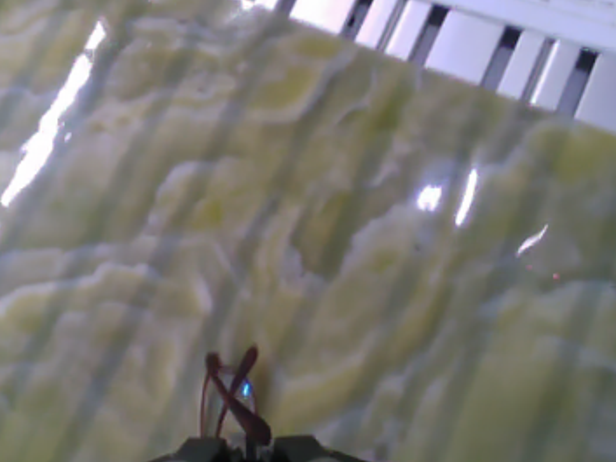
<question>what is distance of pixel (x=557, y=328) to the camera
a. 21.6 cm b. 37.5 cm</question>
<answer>b. 37.5 cm</answer>
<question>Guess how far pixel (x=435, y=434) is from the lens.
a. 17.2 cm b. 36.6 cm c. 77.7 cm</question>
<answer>b. 36.6 cm</answer>
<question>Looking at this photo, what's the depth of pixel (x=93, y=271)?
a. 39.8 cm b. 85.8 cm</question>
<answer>a. 39.8 cm</answer>
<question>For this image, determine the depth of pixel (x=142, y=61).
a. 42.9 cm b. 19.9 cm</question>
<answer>a. 42.9 cm</answer>
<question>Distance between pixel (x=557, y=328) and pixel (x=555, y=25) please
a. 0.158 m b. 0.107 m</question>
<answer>a. 0.158 m</answer>
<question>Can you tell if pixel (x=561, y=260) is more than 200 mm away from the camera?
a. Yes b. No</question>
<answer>a. Yes</answer>
